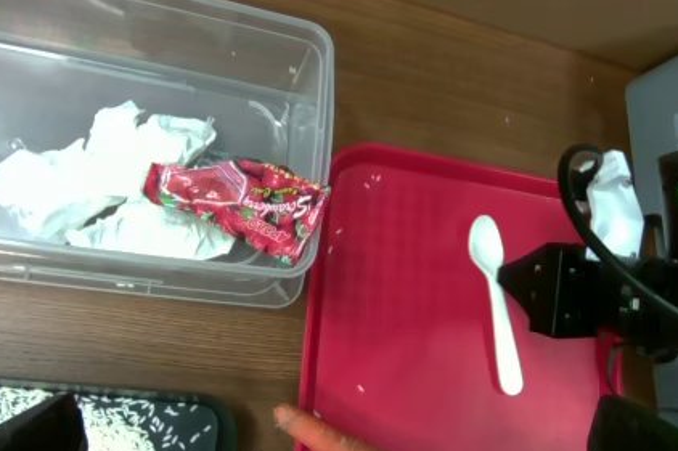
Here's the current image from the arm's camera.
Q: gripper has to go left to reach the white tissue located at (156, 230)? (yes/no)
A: Yes
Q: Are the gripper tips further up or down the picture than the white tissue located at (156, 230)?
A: Down
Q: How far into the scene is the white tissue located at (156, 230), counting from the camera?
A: About 38.4 cm
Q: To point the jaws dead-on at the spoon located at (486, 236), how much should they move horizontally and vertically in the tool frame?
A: 13.3 cm right / 13.9 cm down
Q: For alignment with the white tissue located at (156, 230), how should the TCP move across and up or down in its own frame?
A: 13.6 cm left / 9.2 cm down
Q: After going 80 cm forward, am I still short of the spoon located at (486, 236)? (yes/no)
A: No
